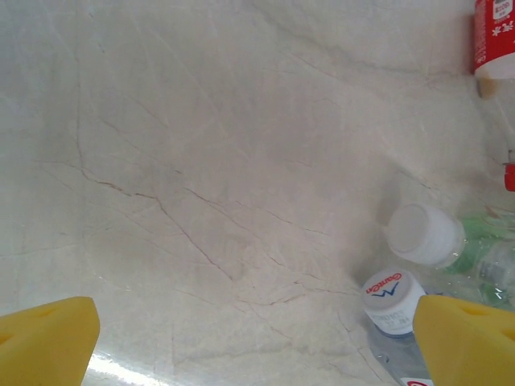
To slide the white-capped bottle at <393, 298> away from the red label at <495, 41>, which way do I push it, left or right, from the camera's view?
Left

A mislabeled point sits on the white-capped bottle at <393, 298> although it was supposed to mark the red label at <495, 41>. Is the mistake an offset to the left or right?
Left

